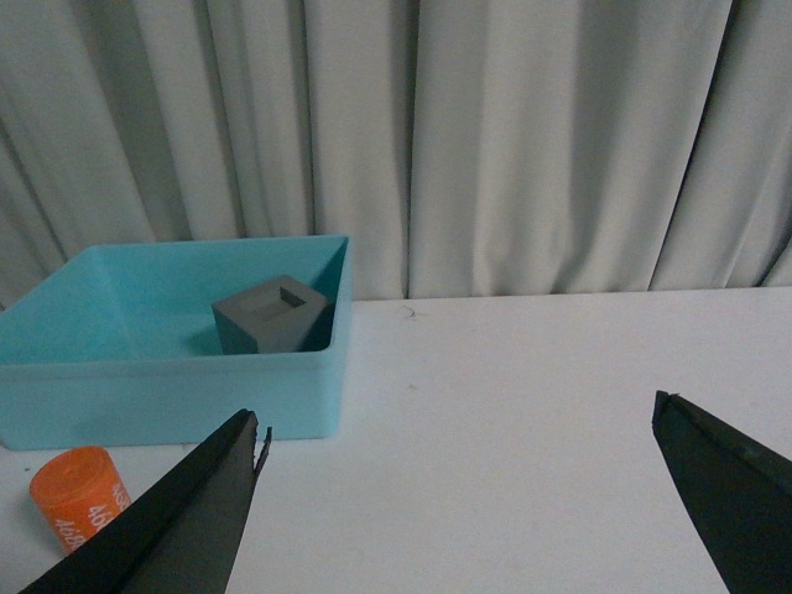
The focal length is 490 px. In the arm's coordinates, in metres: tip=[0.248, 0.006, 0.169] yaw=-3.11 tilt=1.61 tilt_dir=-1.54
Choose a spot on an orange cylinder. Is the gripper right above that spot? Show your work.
Orange cylinder: pixel (78, 491)
Going straight down, the gripper lands: below the picture
Gap right in the picture ≈ -0.213 m
Gap up in the picture ≈ 0.137 m
Picture right, in the arm's axes = (cos(yaw), sin(yaw)) = (cos(-3.11), sin(-3.11)) = (-1.000, -0.032)
Picture up, in the arm's axes = (-sin(yaw), cos(yaw)) = (0.032, -1.000)
Move = gap right × picture right + gap up × picture up = -0.213 × (-1.000, -0.032) + 0.137 × (0.032, -1.000) = (0.217, -0.130) m
Goal = tip + move = (0.248, 0.006) + (0.217, -0.130) = (0.465, -0.124) m
Length of the move = √(0.217² + (-0.130)²) = 0.253 m
Lined up (within 0.02 m)? 0.253 ≥ 0.02, so no
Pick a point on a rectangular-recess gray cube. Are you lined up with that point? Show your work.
Rectangular-recess gray cube: pixel (267, 318)
Going straight down, the gripper lands: below the picture
Gap right in the picture ≈ -0.139 m
Gap up in the picture ≈ 0.338 m
Picture right, in the arm's axes = (cos(yaw), sin(yaw)) = (cos(-3.11), sin(-3.11)) = (-1.000, -0.032)
Picture up, in the arm's axes = (-sin(yaw), cos(yaw)) = (0.032, -1.000)
Move = gap right × picture right + gap up × picture up = -0.139 × (-1.000, -0.032) + 0.338 × (0.032, -1.000) = (0.150, -0.334) m
Goal = tip + move = (0.248, 0.006) + (0.150, -0.334) = (0.398, -0.328) m
Length of the move = √(0.150² + (-0.334)²) = 0.366 m
Lined up (within 0.02 m)? 0.366 ≥ 0.02, so no
